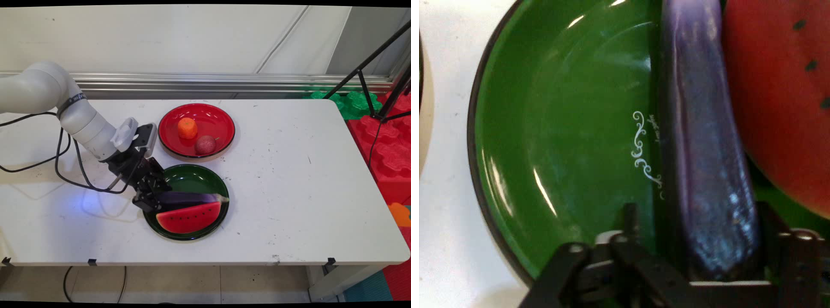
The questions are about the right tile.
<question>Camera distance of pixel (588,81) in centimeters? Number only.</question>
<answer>21.7</answer>
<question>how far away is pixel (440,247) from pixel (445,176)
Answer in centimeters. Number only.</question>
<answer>3.7</answer>
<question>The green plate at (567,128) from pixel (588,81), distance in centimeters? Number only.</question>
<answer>3.0</answer>
